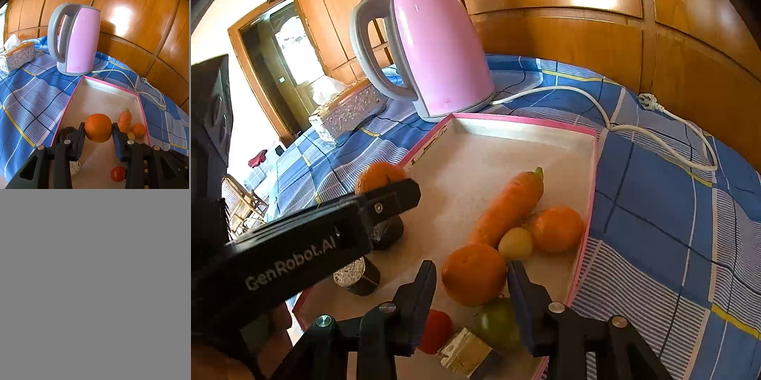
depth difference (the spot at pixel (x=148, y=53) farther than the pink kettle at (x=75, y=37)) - 5.6 inches.
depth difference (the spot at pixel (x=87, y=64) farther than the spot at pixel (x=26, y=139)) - 6.9 inches.
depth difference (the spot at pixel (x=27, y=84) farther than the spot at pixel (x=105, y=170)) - 4.3 inches.
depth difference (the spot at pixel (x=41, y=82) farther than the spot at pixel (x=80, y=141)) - 6.3 inches.
